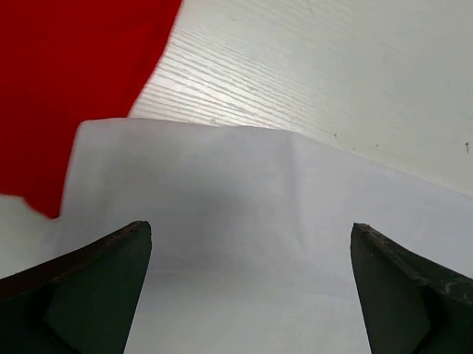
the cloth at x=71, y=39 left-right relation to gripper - Left.
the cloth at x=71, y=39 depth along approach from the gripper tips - 10.0 cm.
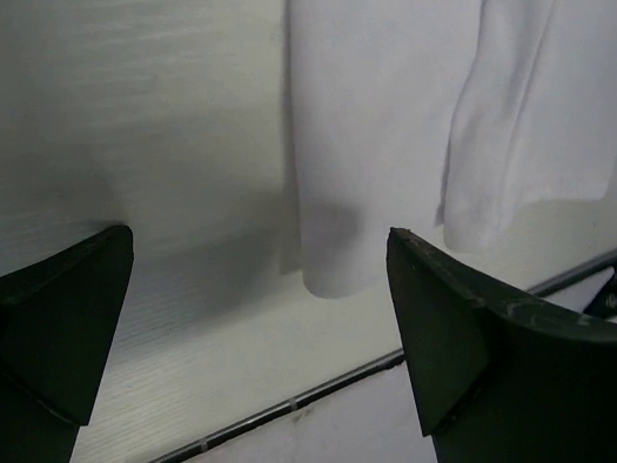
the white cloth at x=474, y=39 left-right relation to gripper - Right.
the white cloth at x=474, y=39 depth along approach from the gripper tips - 7.4 cm.
